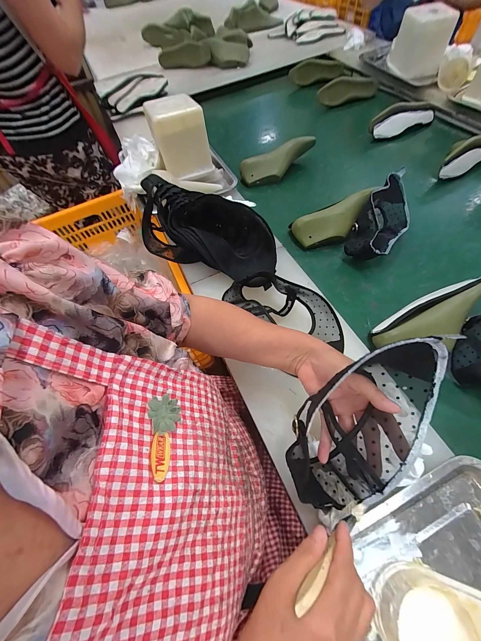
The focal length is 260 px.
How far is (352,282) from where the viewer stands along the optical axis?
24.48 inches

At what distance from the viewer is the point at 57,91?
0.835 metres

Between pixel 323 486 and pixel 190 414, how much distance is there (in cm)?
22.7

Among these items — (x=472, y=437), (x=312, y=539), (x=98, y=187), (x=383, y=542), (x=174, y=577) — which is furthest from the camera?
(x=98, y=187)

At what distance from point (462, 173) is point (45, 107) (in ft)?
4.361

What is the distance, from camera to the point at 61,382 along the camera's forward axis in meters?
0.202

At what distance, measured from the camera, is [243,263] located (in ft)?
1.853

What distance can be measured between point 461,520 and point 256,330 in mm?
375

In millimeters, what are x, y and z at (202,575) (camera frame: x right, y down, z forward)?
(-32, 220, 221)

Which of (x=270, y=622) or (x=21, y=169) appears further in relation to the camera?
(x=21, y=169)

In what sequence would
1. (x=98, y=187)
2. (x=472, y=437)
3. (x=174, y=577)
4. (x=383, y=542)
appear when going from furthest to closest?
(x=98, y=187)
(x=472, y=437)
(x=383, y=542)
(x=174, y=577)

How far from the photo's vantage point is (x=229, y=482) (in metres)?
0.285

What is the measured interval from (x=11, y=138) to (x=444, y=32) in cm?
150.6

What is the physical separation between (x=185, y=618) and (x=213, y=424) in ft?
0.482

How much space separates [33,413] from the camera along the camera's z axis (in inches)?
6.54

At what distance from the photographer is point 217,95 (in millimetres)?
1295

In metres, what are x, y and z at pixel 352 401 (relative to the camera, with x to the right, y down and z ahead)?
(0.143, 0.103, 0.328)

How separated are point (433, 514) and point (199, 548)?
1.086 feet

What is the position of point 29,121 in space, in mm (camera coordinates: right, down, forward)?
(-692, -653, 843)

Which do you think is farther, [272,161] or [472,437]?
[272,161]

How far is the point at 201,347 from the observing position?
40.2cm

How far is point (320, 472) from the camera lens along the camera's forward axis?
37.3cm

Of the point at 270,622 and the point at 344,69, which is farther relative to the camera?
the point at 344,69
